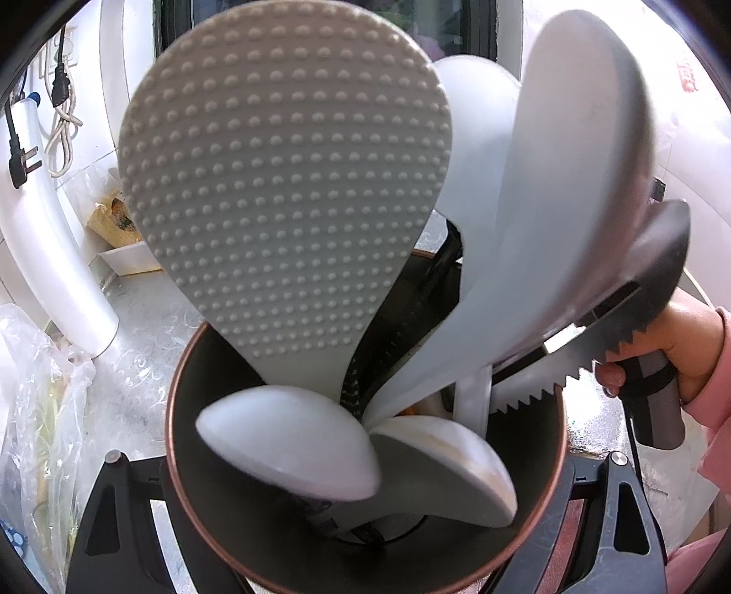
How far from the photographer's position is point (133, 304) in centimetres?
28.5

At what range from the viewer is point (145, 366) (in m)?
0.22

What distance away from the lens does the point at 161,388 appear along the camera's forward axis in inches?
8.13

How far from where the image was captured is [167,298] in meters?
0.29
